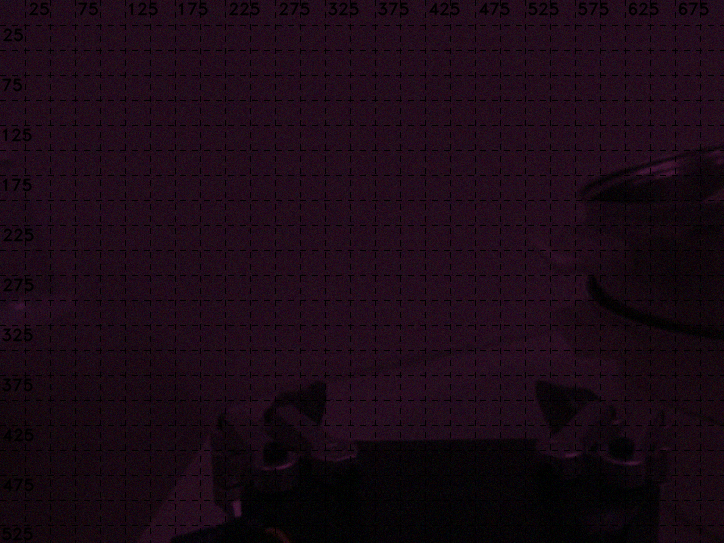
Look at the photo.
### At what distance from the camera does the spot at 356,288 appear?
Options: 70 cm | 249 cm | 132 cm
70 cm

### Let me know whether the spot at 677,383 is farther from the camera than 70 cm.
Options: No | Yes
No

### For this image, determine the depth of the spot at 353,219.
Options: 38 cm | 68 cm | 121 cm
68 cm

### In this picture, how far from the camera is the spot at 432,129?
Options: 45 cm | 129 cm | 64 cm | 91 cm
64 cm

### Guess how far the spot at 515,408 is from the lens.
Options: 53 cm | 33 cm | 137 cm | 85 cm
53 cm

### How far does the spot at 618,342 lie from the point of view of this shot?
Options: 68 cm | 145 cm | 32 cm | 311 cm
32 cm

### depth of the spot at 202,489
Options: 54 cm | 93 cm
54 cm

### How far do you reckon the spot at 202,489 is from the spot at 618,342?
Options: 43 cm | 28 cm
43 cm

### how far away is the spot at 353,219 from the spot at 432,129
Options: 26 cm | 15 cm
15 cm

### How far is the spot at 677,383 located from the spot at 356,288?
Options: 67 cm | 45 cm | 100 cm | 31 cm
45 cm

